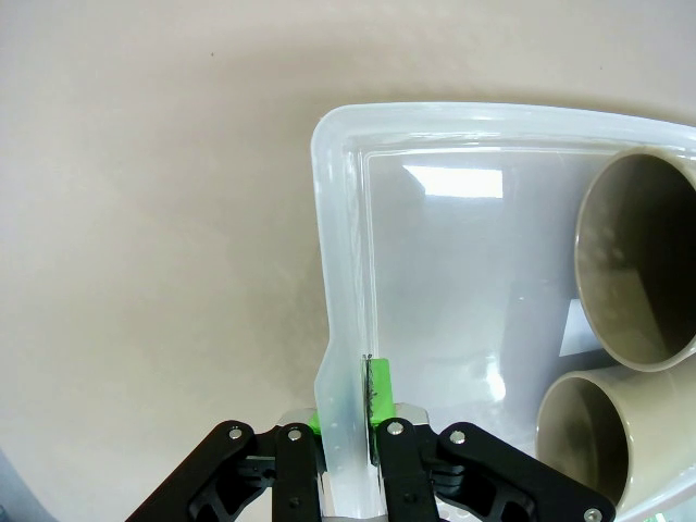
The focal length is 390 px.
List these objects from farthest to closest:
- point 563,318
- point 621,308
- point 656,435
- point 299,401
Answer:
point 299,401
point 563,318
point 621,308
point 656,435

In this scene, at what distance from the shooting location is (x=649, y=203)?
5.43 inches

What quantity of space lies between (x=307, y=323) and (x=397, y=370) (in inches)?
1.95

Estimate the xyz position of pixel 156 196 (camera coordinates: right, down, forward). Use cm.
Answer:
(-9.0, -3.3, 16.9)

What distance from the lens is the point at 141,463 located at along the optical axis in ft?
0.79

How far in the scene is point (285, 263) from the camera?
0.18 meters

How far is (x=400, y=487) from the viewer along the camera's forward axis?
7.8cm

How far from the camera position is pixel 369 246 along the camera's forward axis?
16.1 cm

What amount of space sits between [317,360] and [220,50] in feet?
0.51

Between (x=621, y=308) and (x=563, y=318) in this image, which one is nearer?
(x=621, y=308)

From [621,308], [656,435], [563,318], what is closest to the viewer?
[656,435]

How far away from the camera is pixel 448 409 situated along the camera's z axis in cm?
18.8

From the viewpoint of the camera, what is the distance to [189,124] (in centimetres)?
15.8

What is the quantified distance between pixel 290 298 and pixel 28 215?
163mm

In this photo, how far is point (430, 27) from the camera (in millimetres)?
142

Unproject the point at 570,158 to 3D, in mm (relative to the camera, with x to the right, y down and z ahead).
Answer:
(97, -47, 149)

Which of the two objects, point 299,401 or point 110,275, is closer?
point 110,275

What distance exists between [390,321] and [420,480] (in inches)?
3.77

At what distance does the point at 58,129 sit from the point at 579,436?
1.021 feet

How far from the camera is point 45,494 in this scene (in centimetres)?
28.3

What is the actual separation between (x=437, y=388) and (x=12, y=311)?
0.27 metres

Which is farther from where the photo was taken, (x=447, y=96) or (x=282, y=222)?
(x=282, y=222)

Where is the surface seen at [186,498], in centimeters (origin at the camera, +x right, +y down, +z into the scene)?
(-3.6, 5.2, 7.3)
